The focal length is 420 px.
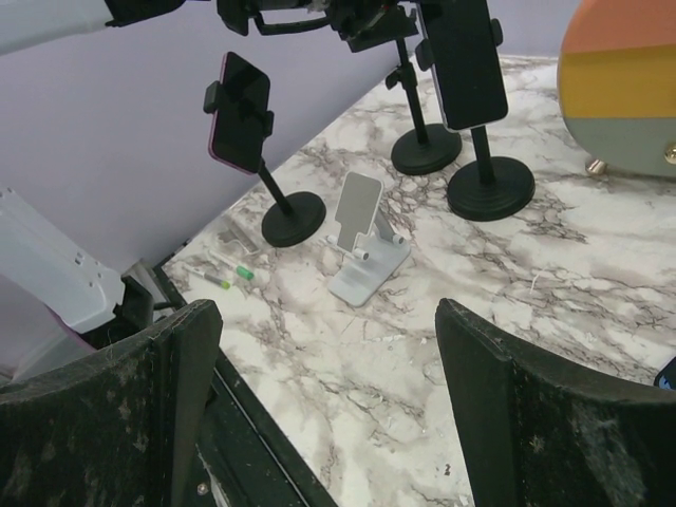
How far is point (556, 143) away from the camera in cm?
56.9

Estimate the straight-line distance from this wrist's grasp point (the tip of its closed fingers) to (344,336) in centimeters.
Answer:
35.8

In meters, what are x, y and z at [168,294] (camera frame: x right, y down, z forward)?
(-0.288, 0.063, 0.688)

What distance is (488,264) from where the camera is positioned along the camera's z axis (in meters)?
0.485

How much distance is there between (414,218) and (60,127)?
0.549 meters

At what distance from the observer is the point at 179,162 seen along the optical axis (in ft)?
2.457

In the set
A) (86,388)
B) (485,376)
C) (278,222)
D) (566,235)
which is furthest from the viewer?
(278,222)

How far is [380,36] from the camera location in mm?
394

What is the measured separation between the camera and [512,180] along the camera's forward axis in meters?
0.535

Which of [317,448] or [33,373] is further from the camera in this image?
[33,373]

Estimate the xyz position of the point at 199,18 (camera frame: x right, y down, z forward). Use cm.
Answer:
(-23.4, -39.2, 67.4)

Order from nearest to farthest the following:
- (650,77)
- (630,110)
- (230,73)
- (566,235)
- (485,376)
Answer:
(485,376) → (650,77) → (630,110) → (566,235) → (230,73)

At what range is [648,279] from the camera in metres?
0.403

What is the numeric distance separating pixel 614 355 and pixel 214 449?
1.389 ft

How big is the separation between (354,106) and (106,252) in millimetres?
555

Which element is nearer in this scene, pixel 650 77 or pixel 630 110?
pixel 650 77

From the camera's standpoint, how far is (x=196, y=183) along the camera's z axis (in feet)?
2.575

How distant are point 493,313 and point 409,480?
18.9 cm

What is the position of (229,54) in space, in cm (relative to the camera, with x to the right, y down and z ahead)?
(-13.7, -24.8, 50.4)

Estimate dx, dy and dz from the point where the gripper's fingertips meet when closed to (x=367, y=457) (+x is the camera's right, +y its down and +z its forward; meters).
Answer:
(0.031, 0.175, 0.250)

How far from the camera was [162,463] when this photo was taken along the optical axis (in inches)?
4.00

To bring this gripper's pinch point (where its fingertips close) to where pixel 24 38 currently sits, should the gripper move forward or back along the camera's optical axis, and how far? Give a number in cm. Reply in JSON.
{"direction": "forward", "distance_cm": 12.9}

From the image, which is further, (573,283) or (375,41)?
(573,283)

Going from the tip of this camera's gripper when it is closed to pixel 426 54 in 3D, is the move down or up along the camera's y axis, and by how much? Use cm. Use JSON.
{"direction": "up", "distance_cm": 21.8}

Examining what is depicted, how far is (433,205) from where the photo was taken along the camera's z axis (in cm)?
58.3

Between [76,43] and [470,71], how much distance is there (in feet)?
1.831

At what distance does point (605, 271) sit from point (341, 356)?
297mm
